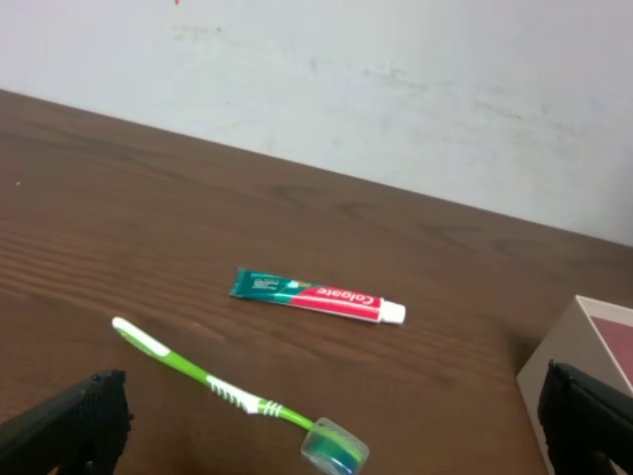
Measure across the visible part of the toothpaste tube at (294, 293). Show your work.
Real size ~ 14.7 cm
Edges: (234, 281), (404, 317)
Apparent size = sqrt((404 - 234)**2 + (317 - 281)**2) = 174 px
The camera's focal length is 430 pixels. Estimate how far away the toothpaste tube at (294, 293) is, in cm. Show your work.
Distance from the camera = focal length * real size / apparent size = 430 * 14.7 / 174 = 36.3 cm
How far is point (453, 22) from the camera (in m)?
0.513
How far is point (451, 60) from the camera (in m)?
0.536
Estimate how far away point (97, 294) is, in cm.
32.7
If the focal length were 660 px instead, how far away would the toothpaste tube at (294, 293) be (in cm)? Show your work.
Distance from the camera = focal length * real size / apparent size = 660 * 14.7 / 174 = 55.8 cm
